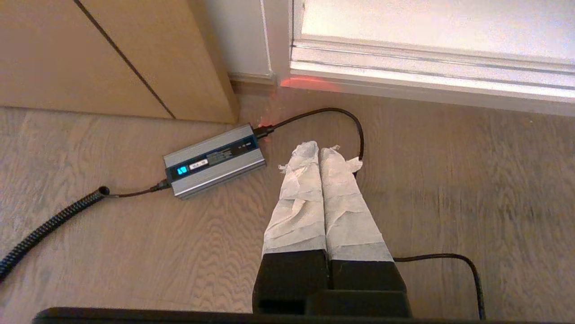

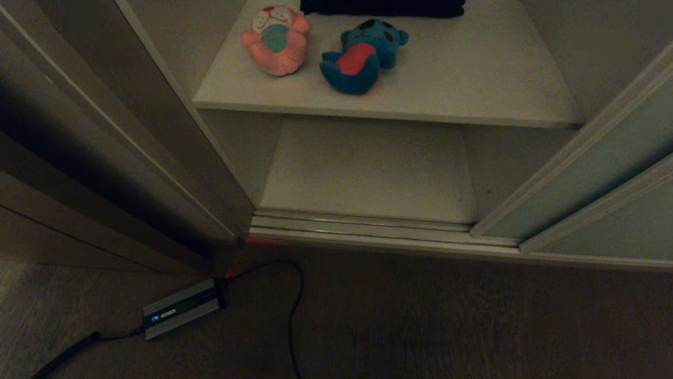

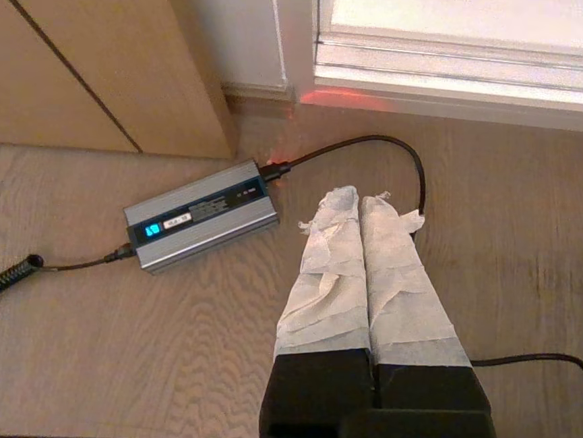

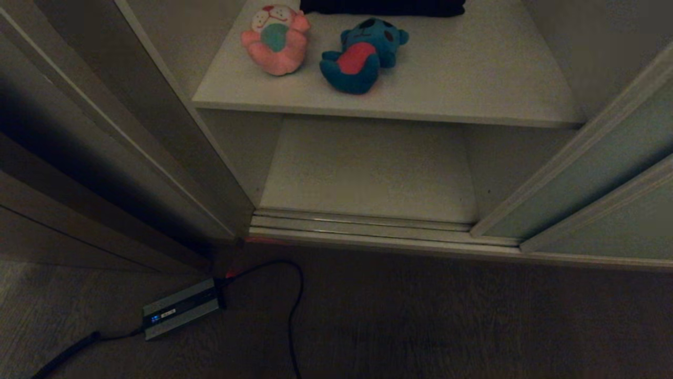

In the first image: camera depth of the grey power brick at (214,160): 70.8cm.
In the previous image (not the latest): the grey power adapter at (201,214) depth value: 71.4cm.
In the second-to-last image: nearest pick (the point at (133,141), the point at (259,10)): The point at (259,10).
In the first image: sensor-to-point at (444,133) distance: 78.8cm.
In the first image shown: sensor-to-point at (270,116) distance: 80.4cm.
